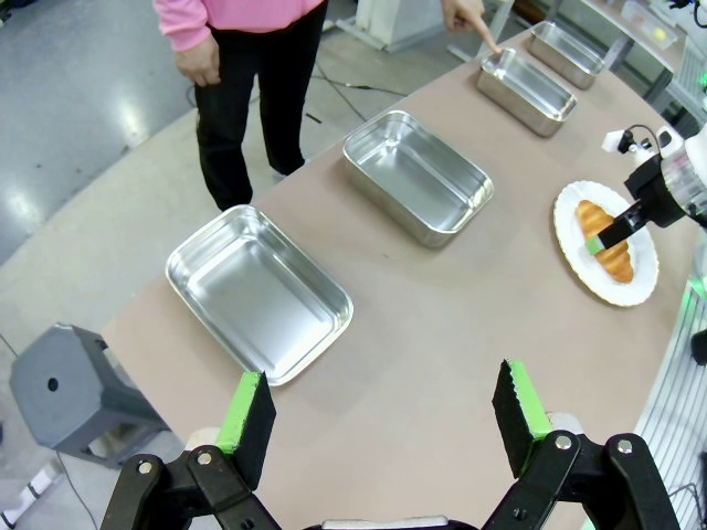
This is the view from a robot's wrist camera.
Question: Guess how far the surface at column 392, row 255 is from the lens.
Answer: 19.5 inches.

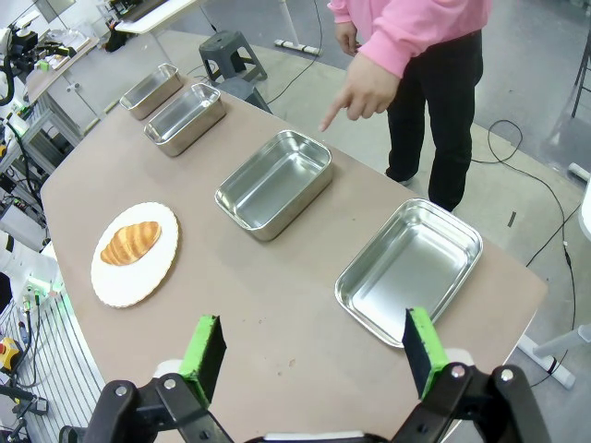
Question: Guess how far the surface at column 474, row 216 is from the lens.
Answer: 54.0 inches.

